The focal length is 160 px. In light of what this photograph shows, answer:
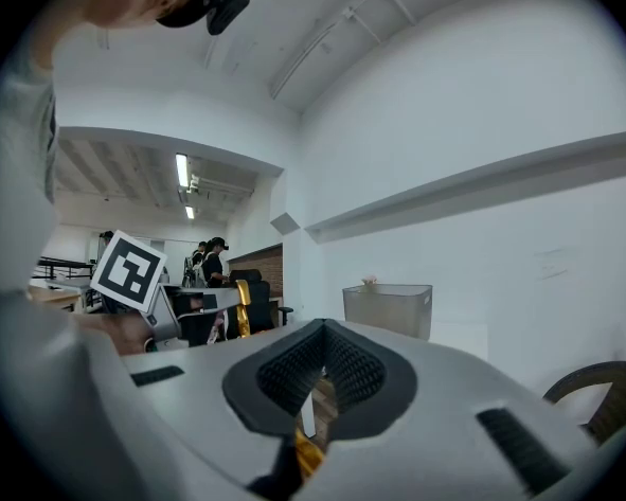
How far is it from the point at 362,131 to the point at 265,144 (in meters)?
1.026

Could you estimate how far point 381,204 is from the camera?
3.098 feet

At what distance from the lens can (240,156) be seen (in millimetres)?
1325

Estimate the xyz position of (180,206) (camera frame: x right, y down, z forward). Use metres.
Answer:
(-4.987, -1.590, 4.939)

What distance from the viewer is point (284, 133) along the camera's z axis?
63.25 inches

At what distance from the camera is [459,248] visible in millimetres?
636

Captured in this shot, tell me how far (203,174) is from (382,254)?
13.815 ft

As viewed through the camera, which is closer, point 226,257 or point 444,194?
point 444,194

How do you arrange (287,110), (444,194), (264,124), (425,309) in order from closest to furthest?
1. (425,309)
2. (444,194)
3. (264,124)
4. (287,110)

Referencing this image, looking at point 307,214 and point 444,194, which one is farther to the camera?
point 307,214

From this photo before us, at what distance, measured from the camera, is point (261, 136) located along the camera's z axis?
1.425m

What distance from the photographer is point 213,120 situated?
3.692ft

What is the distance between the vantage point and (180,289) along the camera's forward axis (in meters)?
0.152

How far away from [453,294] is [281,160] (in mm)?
1857

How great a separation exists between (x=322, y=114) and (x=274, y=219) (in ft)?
4.150

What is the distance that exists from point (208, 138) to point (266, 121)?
71.2cm

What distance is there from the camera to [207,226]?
570.8 centimetres

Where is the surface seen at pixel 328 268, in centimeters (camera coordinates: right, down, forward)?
(14.4, 16.6, 144.9)

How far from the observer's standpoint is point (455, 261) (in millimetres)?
648

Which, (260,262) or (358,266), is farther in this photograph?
(260,262)

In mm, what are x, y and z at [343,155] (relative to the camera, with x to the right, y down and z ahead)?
(238, -756, 1126)

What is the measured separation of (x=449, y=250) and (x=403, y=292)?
34.5 centimetres

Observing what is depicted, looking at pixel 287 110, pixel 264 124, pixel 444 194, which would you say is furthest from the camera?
pixel 287 110
